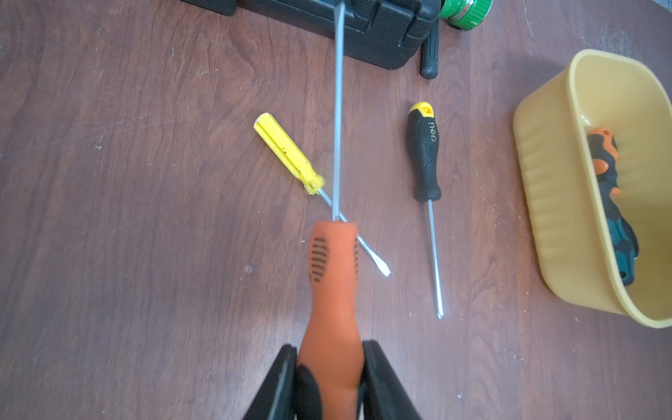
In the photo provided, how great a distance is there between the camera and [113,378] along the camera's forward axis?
147 mm

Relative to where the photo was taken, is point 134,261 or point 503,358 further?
point 503,358

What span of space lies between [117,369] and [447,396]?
253 mm

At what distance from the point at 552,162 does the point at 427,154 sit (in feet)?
0.437

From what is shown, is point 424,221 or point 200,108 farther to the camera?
point 424,221

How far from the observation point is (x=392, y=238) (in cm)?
21.6

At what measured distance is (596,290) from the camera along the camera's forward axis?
20.7cm

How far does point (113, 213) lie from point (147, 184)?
1.05 inches

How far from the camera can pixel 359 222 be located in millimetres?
209

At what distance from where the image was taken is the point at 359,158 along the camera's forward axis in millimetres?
219

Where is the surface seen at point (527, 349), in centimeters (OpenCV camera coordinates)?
(19.9, 12.7, 23.8)

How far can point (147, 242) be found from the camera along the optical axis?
163mm

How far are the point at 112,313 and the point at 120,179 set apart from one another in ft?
0.277

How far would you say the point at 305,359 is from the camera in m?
0.070

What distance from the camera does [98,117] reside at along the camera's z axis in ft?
0.549

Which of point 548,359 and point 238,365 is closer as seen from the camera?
point 238,365

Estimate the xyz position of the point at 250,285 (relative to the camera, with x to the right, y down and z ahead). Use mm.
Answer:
(-61, 49, 177)

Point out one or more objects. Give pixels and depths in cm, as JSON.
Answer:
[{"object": "desktop", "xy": [145, 254], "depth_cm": 16.2}, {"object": "orange screwdriver", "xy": [333, 275], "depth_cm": 7.5}]
